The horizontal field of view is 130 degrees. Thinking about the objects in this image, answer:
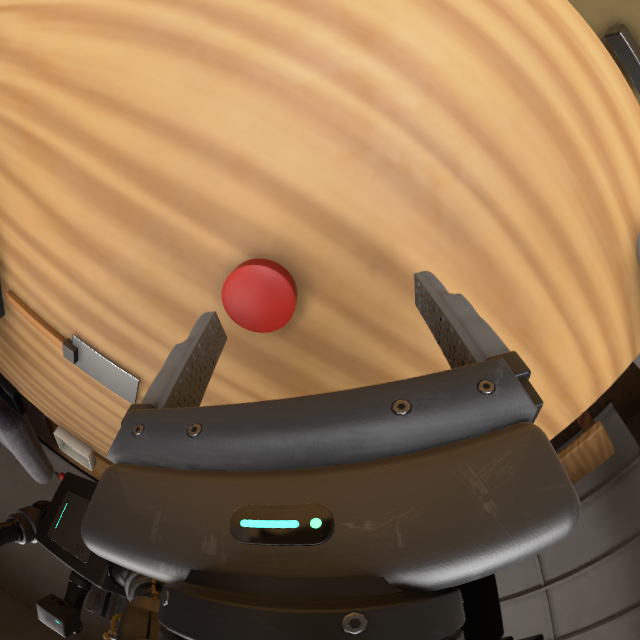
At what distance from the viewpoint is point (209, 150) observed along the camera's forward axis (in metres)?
0.146

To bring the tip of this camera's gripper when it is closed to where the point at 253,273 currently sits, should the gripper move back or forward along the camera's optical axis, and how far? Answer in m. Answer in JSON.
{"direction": "forward", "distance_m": 0.022}

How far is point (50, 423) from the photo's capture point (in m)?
1.446

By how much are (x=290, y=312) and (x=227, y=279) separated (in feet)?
0.157

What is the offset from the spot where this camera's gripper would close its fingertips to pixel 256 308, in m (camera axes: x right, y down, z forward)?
(-0.040, -0.001, 0.035)

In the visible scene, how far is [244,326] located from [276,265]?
1.97 inches

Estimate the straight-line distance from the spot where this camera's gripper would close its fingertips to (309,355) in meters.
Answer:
0.081

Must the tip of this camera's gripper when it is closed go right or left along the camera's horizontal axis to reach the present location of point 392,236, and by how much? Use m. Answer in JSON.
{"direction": "right", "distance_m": 0.050}

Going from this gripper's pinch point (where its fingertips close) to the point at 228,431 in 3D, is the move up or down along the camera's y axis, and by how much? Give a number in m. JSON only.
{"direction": "down", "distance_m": 0.034}

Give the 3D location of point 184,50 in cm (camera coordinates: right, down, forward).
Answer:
(-8.7, -17.3, 10.6)

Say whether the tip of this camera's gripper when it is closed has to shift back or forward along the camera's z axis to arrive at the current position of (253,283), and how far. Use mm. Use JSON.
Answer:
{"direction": "forward", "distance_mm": 25}

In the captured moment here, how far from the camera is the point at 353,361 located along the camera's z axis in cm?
22.7

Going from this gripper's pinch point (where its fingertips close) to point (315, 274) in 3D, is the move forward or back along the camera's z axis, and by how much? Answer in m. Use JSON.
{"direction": "forward", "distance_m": 0.036}

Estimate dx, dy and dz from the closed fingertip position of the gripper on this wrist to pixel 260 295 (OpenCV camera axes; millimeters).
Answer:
(-36, -9, 30)

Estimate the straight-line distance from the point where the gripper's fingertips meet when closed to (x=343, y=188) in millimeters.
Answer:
75

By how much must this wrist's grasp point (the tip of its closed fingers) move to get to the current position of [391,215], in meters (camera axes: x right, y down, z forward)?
(0.048, -0.059, 0.012)

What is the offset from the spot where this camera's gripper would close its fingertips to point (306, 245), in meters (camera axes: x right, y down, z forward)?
(-0.006, -0.041, 0.026)

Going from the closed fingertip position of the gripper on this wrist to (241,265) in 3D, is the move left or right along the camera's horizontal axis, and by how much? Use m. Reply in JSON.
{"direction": "left", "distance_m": 0.049}

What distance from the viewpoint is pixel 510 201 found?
151 mm

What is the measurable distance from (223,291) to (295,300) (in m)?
0.050
